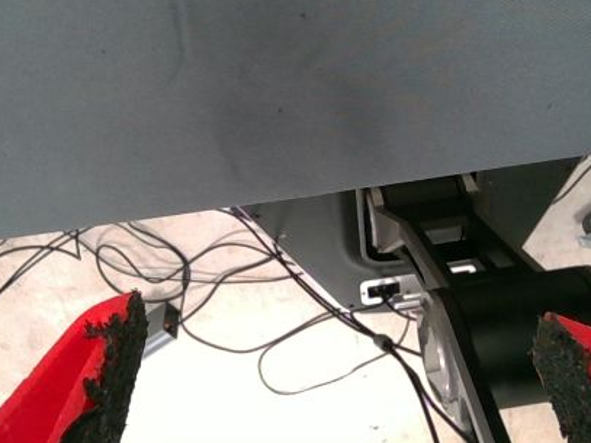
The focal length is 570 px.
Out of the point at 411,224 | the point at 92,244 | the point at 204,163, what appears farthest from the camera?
the point at 92,244

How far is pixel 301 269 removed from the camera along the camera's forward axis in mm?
1045

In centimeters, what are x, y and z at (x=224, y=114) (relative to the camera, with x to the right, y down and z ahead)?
(-2.9, -4.4, 22.7)

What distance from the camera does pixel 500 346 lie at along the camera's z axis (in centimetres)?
52.0

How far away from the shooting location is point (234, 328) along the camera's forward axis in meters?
1.542

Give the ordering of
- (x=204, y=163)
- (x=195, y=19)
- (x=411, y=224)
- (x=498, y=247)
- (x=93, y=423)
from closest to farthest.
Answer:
(x=93, y=423), (x=195, y=19), (x=204, y=163), (x=498, y=247), (x=411, y=224)

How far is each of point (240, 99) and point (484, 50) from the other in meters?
0.099

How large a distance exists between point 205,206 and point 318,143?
0.058 m

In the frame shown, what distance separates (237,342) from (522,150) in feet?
4.583

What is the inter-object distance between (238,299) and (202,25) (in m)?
1.311

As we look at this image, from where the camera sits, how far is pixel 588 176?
1343mm

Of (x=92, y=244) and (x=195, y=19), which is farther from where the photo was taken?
(x=92, y=244)

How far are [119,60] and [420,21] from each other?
115 mm

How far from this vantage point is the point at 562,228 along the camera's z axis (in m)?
1.430

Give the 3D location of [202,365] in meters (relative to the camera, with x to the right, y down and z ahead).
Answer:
(-0.263, 0.405, 1.619)

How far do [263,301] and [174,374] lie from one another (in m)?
0.370

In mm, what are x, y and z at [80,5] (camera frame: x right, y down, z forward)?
(-77, -78, 196)

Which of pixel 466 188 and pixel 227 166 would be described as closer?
pixel 227 166

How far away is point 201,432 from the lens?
1789mm

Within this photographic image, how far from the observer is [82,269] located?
4.536ft

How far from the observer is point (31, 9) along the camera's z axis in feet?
0.642

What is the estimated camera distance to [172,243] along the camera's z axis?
136.0 centimetres

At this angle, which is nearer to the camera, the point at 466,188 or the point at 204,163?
the point at 204,163
